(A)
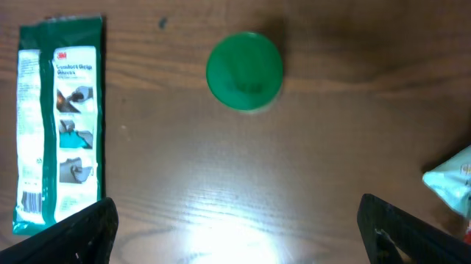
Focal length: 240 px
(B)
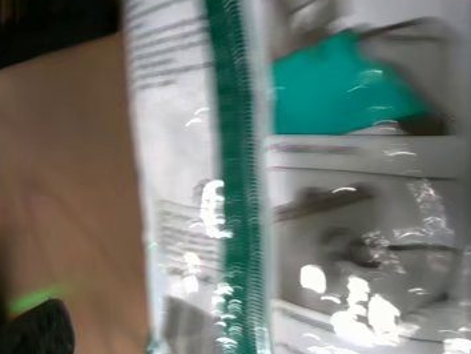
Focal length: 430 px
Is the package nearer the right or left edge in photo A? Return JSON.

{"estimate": "right"}

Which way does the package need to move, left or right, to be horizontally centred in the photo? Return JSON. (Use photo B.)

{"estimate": "left"}

